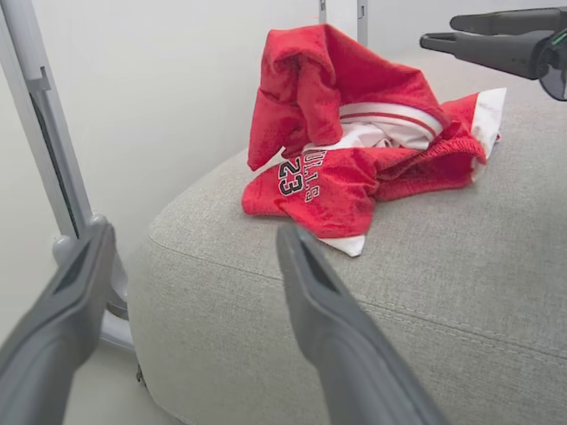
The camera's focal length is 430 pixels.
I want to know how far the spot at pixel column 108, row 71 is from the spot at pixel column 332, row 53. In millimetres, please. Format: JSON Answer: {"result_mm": 468}
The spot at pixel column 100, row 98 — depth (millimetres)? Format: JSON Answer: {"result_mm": 668}
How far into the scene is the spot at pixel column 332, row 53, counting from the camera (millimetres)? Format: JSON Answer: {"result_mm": 370}
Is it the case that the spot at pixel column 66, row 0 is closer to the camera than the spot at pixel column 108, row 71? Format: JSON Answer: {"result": true}
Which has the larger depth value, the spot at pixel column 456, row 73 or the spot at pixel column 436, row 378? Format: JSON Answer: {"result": "spot at pixel column 456, row 73"}
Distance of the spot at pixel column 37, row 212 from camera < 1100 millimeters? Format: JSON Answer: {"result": true}
